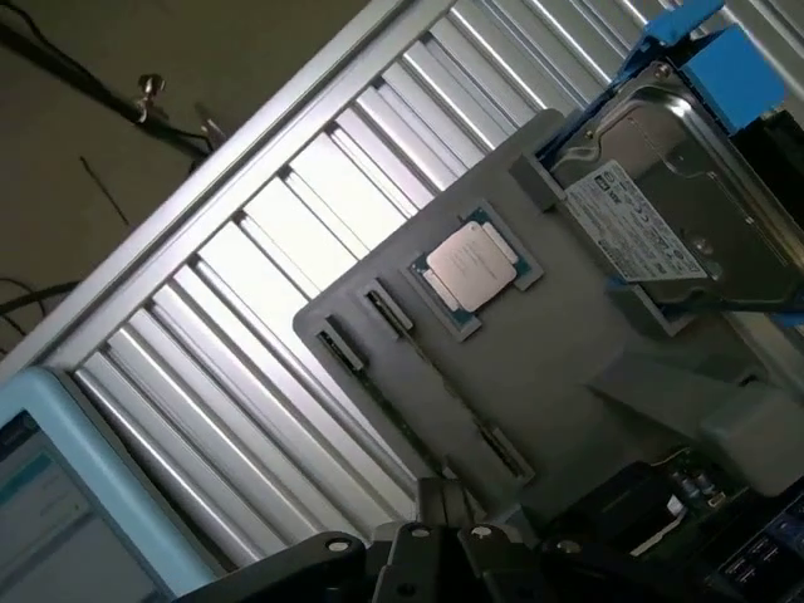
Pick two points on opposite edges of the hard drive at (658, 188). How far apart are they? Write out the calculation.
Real size ~ 9.8 cm
Endpoints: (599, 112), (752, 309)
Size in the image = sqrt((752 - 599)**2 + (309 - 112)**2) = 249 px
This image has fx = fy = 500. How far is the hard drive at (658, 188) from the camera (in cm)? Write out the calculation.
Depth = focal length * real size / size in the image = 500 * 9.8 / 249 = 19.7 cm
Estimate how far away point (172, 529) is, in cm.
28.3
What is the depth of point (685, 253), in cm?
20.1
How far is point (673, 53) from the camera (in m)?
0.147
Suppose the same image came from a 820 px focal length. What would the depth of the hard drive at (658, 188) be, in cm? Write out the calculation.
Depth = focal length * real size / size in the image = 820 * 9.8 / 249 = 32.3 cm
